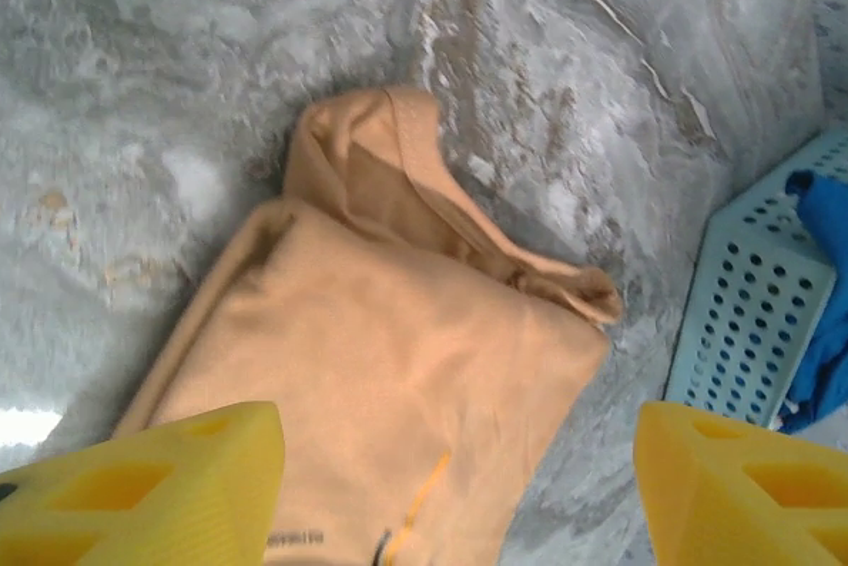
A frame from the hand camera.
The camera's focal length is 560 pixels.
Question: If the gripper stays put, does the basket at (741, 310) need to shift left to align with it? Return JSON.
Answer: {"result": true}

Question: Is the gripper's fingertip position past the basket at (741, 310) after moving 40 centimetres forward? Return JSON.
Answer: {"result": true}

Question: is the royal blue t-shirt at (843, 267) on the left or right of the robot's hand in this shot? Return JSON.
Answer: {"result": "right"}

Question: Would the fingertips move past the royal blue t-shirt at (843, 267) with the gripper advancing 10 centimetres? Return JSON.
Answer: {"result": false}

